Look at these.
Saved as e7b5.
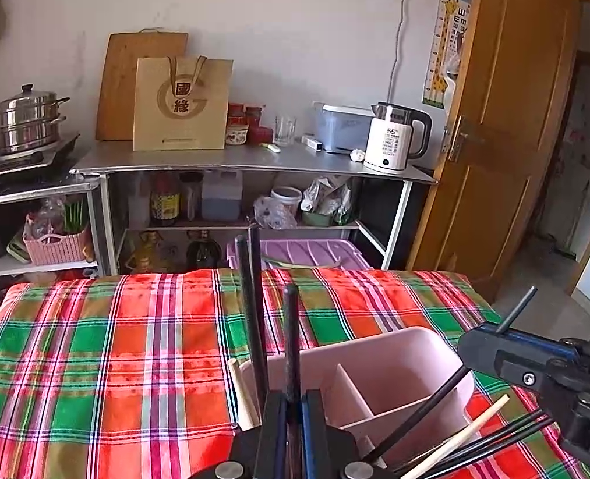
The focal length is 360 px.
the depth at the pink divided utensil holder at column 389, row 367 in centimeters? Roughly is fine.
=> 24 centimetres
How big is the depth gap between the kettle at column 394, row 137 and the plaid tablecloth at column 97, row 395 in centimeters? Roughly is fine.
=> 84 centimetres
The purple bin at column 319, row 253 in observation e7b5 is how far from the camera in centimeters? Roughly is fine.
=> 143 centimetres
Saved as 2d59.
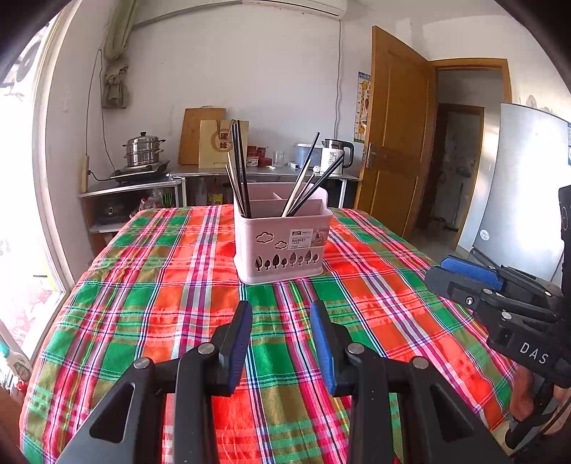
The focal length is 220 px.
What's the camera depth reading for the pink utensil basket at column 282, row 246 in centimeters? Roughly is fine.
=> 33 centimetres
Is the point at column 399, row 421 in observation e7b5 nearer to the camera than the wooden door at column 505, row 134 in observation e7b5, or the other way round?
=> The point at column 399, row 421 in observation e7b5
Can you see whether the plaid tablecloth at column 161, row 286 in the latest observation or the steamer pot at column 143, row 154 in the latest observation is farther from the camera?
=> The steamer pot
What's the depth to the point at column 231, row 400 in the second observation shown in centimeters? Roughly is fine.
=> 17 centimetres
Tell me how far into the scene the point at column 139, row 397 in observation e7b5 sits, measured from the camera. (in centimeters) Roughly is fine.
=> 30 centimetres
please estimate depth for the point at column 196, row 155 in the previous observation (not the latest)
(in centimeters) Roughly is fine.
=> 110 centimetres
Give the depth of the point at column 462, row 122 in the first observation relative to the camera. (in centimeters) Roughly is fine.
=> 118 centimetres
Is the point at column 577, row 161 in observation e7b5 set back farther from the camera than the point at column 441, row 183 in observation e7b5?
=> Yes
